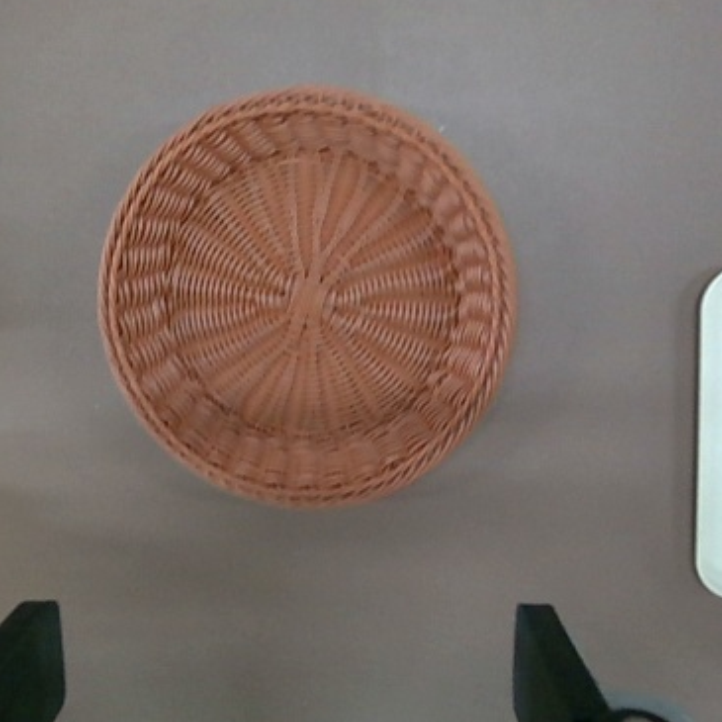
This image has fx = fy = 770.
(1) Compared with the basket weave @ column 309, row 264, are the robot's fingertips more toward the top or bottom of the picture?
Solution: Bottom.
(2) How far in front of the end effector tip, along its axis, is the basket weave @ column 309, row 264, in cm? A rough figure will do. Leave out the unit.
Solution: 43
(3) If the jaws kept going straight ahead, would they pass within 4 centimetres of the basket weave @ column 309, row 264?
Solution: No.
